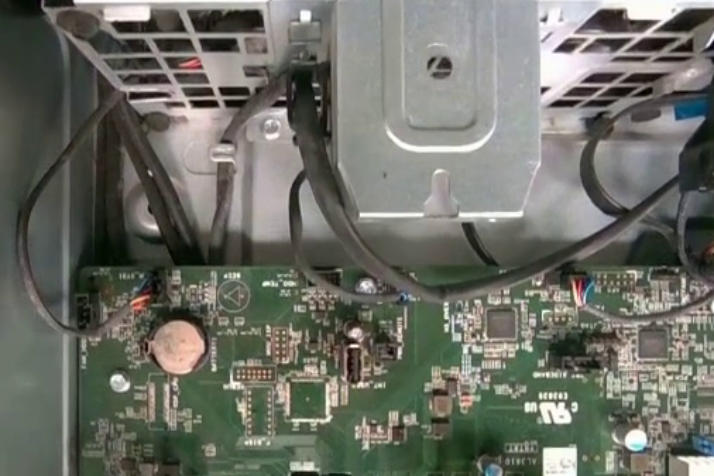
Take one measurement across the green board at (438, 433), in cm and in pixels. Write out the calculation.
Real size ≈ 23.1 cm
Opposite edges: (79, 417), (682, 445)
Size in pixels = √((682 − 79)² + (445 − 417)²) = 604 px
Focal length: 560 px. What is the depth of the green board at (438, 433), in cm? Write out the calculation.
Distance = focal length × real size / size in pixels = 560 × 23.1 / 604 = 21.4 cm
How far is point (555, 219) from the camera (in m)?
0.226
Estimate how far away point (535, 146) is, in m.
0.132
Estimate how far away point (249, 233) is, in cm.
22.9
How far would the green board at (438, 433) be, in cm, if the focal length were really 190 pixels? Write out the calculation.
Distance = focal length × real size / size in pixels = 190 × 23.1 / 604 = 7.3 cm
